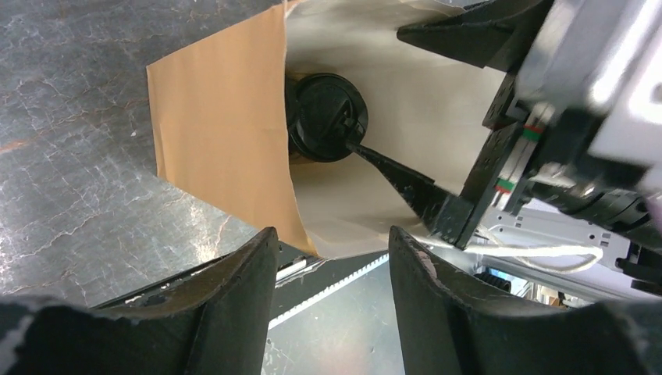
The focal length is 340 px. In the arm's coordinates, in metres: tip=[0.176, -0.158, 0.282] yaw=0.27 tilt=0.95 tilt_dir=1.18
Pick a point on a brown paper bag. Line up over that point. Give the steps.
Brown paper bag: at (217, 101)
Where the gripper would land: (167, 173)
Gap right in the picture ≈ -0.008 m (as if seen from straight overhead; perspective puts the point's pixel right of the landing spot)
Gap up in the picture ≈ 0.060 m
Picture right, in the arm's axes = (cos(yaw), sin(yaw)) = (cos(0.27), sin(0.27)) = (0.964, 0.267)
Picture up, in the arm's axes = (-sin(yaw), cos(yaw)) = (-0.267, 0.964)
Move = gap right × picture right + gap up × picture up = -0.008 × (0.964, 0.267) + 0.060 × (-0.267, 0.964) = (-0.024, 0.056) m
Goal = tip + move = (0.176, -0.158) + (-0.024, 0.056) = (0.152, -0.102) m
Length of the move = √((-0.024)² + 0.056²) = 0.061 m
Lined up before moving (within 0.02 m)? 0.061 ≥ 0.02, so no
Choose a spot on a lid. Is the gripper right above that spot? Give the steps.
Lid: at (332, 124)
Where the gripper would land: (167, 173)
Gap right in the picture ≈ 0.131 m
Gap up in the picture ≈ 0.047 m
Picture right, in the arm's axes = (cos(yaw), sin(yaw)) = (cos(0.27), sin(0.27)) = (0.964, 0.267)
Picture up, in the arm's axes = (-sin(yaw), cos(yaw)) = (-0.267, 0.964)
Move = gap right × picture right + gap up × picture up = 0.131 × (0.964, 0.267) + 0.047 × (-0.267, 0.964) = (0.114, 0.080) m
Goal = tip + move = (0.176, -0.158) + (0.114, 0.080) = (0.290, -0.078) m
Length of the move = √(0.114² + 0.080²) = 0.139 m
Lined up (within 0.02 m)? 0.139 ≥ 0.02, so no
